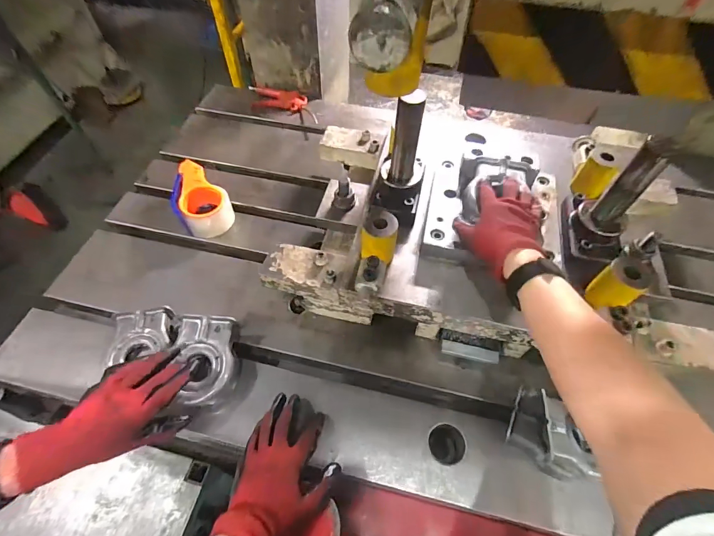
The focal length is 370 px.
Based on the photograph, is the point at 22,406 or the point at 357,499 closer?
the point at 357,499

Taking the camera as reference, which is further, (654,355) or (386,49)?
(654,355)

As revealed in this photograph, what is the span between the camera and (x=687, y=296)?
26.98 inches

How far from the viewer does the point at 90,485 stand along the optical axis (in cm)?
79.8

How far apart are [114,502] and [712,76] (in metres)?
1.145

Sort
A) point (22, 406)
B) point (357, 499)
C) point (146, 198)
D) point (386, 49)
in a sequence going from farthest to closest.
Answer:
point (146, 198) > point (22, 406) > point (357, 499) > point (386, 49)

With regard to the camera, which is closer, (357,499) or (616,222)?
(357,499)

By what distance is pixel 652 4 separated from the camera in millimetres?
199

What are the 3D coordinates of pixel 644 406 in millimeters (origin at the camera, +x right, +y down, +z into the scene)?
(220, 106, 284)

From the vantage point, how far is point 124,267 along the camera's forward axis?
650 millimetres

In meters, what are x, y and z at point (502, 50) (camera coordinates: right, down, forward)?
(0.123, -0.184, 0.314)

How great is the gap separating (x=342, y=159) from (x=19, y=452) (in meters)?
0.643

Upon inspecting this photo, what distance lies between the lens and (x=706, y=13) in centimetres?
19.6

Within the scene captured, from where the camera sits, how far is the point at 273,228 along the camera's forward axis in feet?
2.376

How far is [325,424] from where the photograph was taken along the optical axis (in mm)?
524

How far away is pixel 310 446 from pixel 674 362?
497mm

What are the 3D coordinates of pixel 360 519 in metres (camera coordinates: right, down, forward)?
(0.005, 0.331, 0.487)

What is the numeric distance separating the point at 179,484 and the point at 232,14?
1.264m

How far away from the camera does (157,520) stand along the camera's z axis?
2.524 feet

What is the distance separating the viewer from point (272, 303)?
2.056 ft

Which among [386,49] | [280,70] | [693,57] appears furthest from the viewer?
[280,70]

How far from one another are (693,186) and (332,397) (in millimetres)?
878

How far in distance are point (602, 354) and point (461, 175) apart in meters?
0.374
